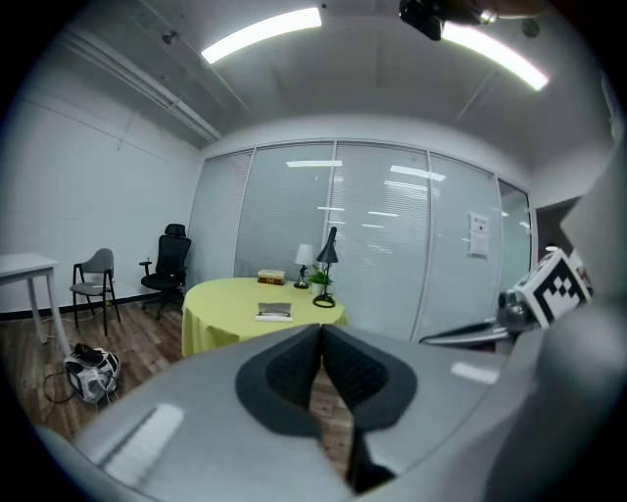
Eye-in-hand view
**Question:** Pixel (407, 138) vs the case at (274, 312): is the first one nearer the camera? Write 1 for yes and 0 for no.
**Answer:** 0

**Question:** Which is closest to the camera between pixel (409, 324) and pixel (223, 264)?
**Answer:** Pixel (409, 324)

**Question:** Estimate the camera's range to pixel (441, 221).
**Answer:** 1.29 m

